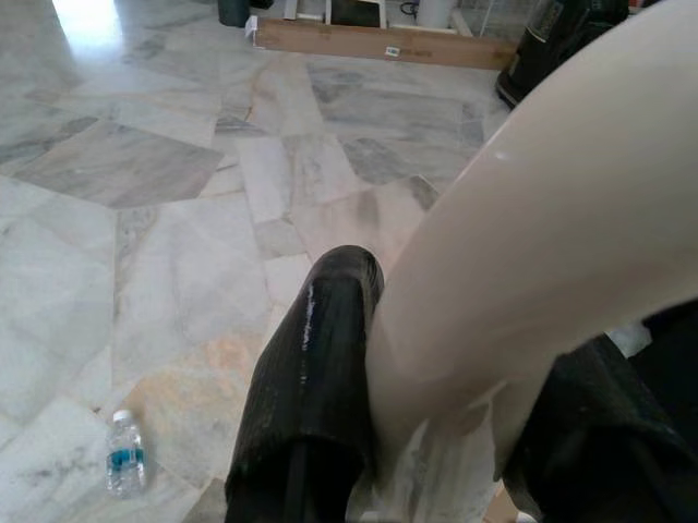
Estimate how far point column 370, row 184 lies from point column 334, row 145 in the physical scene. Reply in plain English.
Estimated: 18.7 centimetres.
Any idea how far point column 205, row 259 is from point column 63, row 320? Reply in plain English.
Close to 28.1 centimetres.
Which is more close to camera, point column 334, row 145 or point column 291, row 215? Reply in plain English.
It's point column 291, row 215.
Where along the depth axis is point column 63, row 320, counting from the camera? Reply in plain English.
Approximately 81.9 centimetres.
Point column 67, row 323 and point column 291, row 215: distance? Reply in plain English.
That's roughly 50.6 centimetres.
Judging by depth only, is point column 336, row 147 nearer to the viewer than point column 205, row 259?
no
For this image, is point column 67, row 323 less than 100 centimetres away from the camera?
yes
So how far away from us is point column 370, row 184 in this picture? Reply in plain English.
116.3 centimetres or so.
